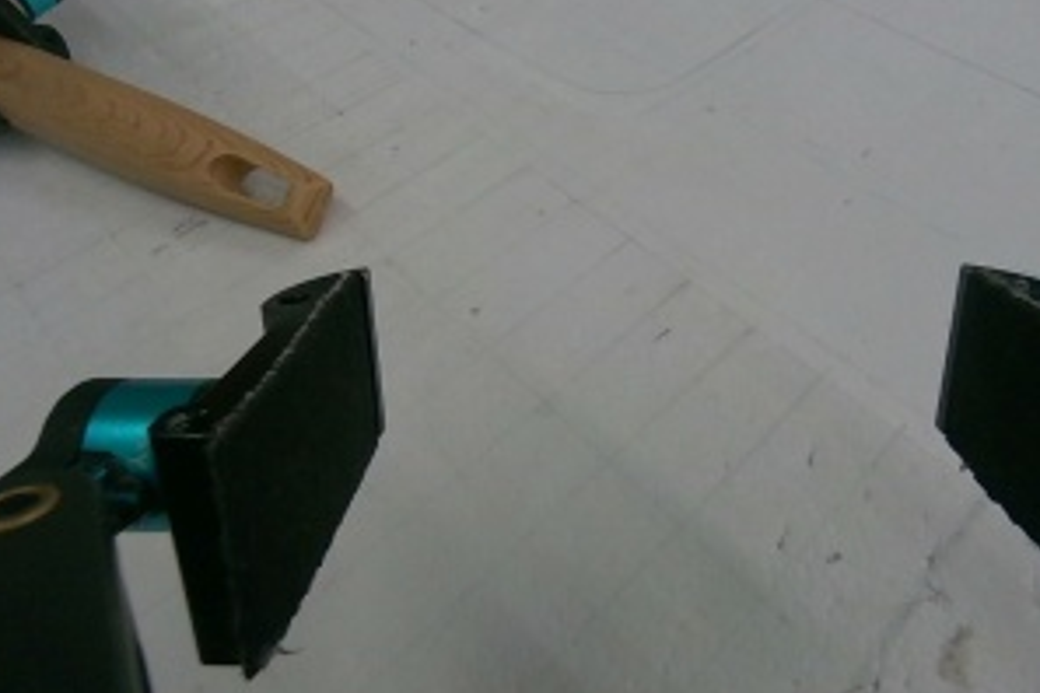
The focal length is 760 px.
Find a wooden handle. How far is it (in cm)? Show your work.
Location: (120, 127)
Edges: (121, 172), (154, 95)
Size in pixels = √((154 - 121)² + (172 - 95)²) = 84 px
Real size ≈ 2.2 cm
Distance = focal length · real size / size in pixels = 760 · 2.2 / 84 = 19.9 cm
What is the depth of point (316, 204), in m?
0.196
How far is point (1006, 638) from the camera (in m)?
0.133
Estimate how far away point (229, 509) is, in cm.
6.5
